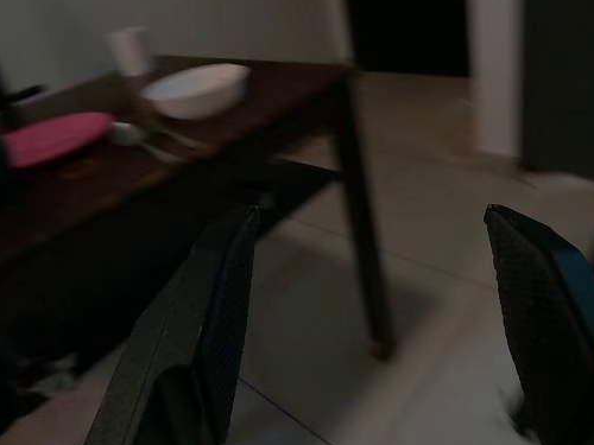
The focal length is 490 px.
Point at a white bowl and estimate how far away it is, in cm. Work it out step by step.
Position in the image: (210, 94)
Opposite edges: (155, 107), (246, 76)
Size in the image = √((246 − 155)² + (107 − 76)²) = 96 px
Actual size ≈ 14.0 cm
Distance from the camera = focal length × actual size / size in the image = 490 × 14.0 / 96 = 71.5 cm
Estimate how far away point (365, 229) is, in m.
0.931
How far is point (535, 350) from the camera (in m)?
0.084
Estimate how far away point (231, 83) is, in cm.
71.1
